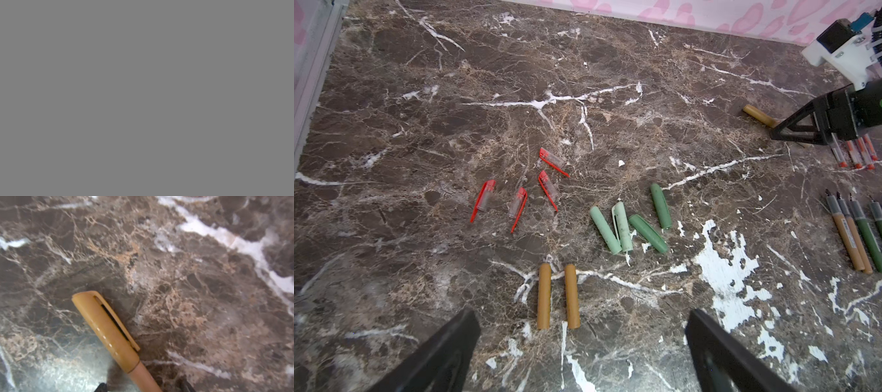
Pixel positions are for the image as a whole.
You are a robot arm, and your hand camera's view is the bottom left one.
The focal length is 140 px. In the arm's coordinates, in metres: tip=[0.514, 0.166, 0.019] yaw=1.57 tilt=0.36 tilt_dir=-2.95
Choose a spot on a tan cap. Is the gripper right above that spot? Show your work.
Tan cap: at (106, 326)
Going straight down, the gripper lands at: (141, 379)
Offset right in the image ≈ -0.022 m
Offset up in the image ≈ 0.035 m
Image right, in the arm's axes = (cos(yaw), sin(yaw)) = (cos(1.57), sin(1.57)) = (0.001, 1.000)
Image up, in the arm's axes = (-sin(yaw), cos(yaw)) = (-1.000, 0.001)
Move = offset right · image right + offset up · image up = -0.022 · (0.001, 1.000) + 0.035 · (-1.000, 0.001) = (-0.035, -0.022) m
Goal = tip + move = (0.514, 0.166) + (-0.035, -0.022) = (0.479, 0.144) m
Length of the move = √((-0.035)² + (-0.022)²) = 0.041 m
Lined up (within 0.02 m)? 0.041 ≥ 0.02, so no
